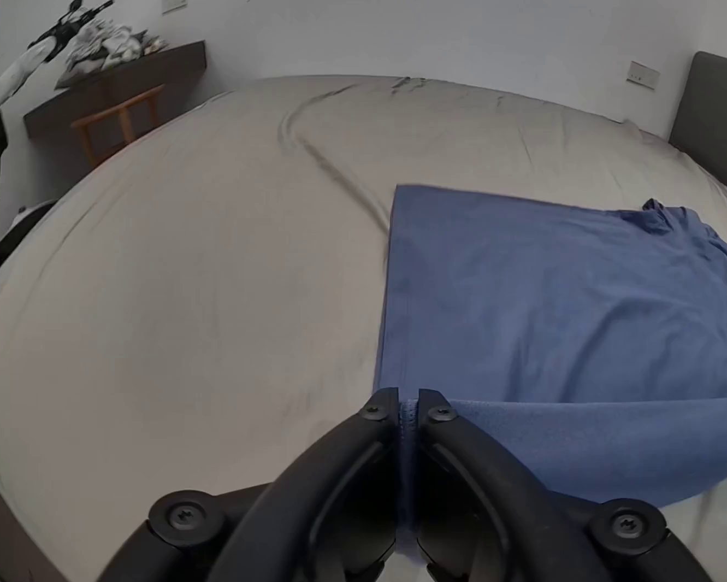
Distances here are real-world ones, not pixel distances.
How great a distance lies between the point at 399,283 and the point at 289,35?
50.65 inches

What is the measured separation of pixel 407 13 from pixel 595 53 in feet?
2.598

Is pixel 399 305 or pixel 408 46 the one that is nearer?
pixel 399 305

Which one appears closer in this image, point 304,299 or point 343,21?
point 304,299

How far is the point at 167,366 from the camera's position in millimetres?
253

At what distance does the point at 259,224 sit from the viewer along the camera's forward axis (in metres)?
0.388

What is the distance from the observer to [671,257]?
12.43 inches

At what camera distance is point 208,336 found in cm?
27.6

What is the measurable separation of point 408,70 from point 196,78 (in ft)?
3.430

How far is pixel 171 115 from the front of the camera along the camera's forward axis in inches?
52.20

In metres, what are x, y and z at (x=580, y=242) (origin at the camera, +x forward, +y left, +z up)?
(0.347, -0.293, 0.060)

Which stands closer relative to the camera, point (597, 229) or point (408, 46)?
point (597, 229)

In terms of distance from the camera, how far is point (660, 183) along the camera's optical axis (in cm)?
48.9

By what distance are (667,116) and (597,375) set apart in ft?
5.138

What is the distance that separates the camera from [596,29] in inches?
26.15

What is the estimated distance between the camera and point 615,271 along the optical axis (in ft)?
1.001

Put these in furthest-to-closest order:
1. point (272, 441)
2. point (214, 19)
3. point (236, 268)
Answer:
point (214, 19) → point (236, 268) → point (272, 441)

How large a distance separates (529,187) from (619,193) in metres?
0.224

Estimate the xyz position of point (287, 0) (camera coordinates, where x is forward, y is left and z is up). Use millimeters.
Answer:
(864, 369, 1143)

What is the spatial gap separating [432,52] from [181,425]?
1.323 metres

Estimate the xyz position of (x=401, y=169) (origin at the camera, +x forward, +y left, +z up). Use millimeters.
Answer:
(483, -60, 201)

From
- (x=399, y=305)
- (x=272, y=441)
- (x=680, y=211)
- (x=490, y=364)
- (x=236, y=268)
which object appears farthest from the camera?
(x=680, y=211)

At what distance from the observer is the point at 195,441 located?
0.210m
